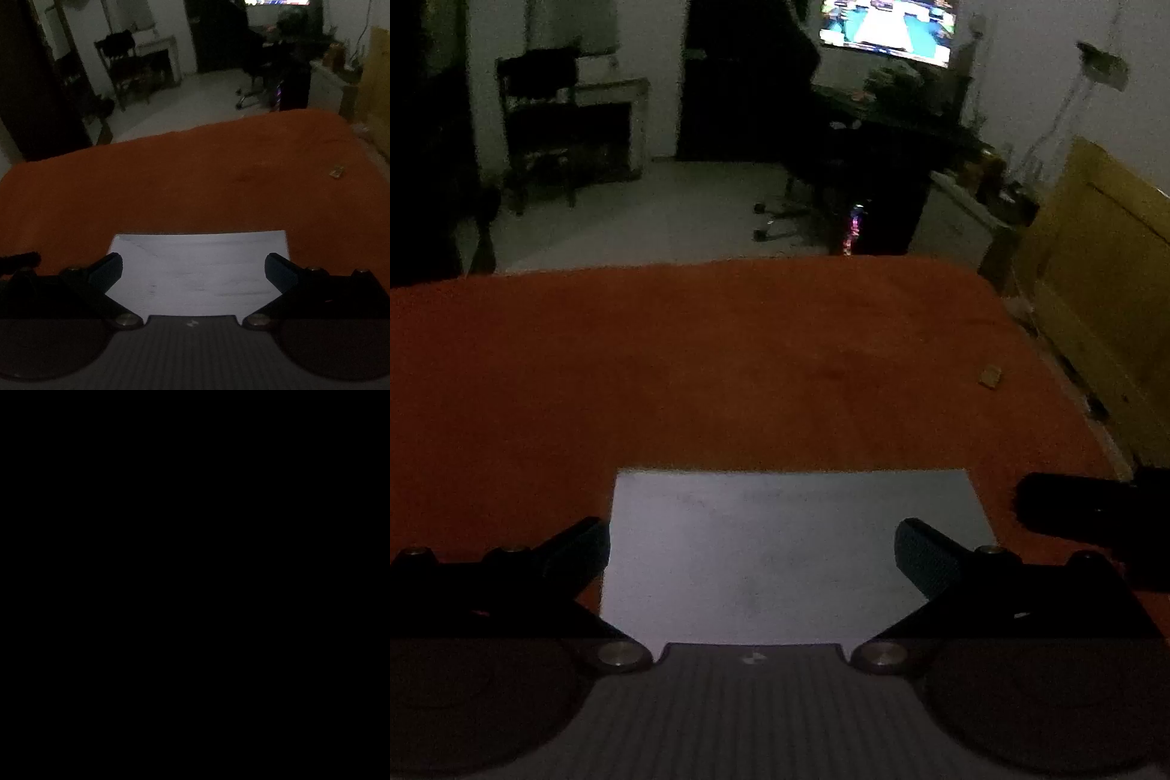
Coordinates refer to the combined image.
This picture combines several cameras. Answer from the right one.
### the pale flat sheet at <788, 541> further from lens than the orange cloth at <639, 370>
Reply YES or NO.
NO

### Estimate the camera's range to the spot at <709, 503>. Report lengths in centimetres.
Roughly 34.2 centimetres.

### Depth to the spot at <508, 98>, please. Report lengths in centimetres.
Roughly 166.3 centimetres.

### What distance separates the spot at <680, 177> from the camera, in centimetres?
The depth is 264.8 centimetres.

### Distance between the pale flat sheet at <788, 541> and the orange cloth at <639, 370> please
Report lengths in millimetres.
About 402 millimetres, straight-line.

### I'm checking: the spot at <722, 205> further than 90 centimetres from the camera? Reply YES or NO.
YES

